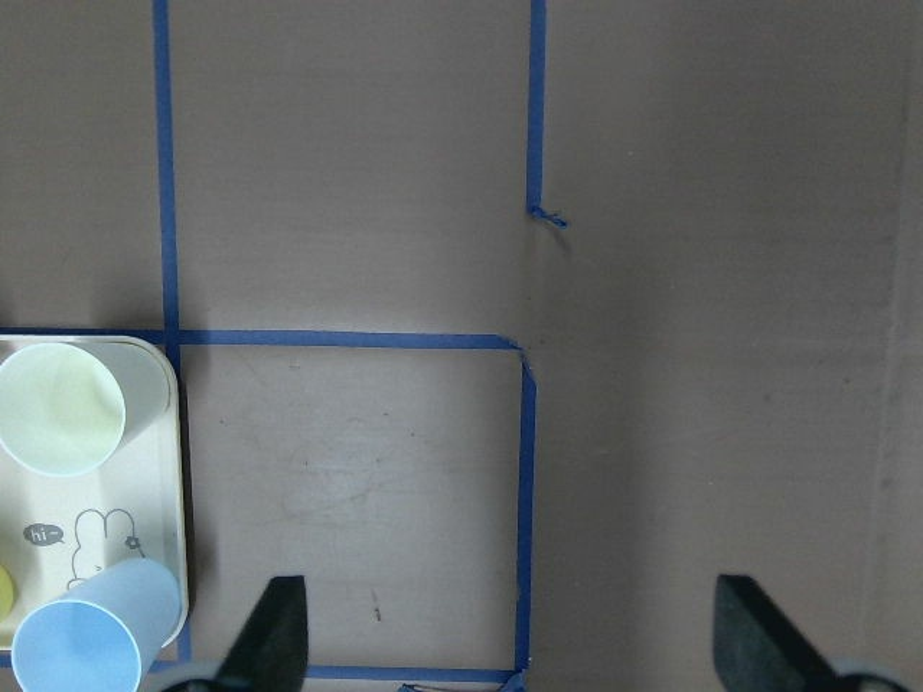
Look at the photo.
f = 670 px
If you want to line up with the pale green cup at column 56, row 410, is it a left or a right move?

left

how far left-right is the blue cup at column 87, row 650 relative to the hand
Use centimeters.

left by 26.2cm

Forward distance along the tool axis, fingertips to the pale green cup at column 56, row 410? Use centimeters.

about 27.8cm

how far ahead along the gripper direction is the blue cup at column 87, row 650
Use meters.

about 0.256m

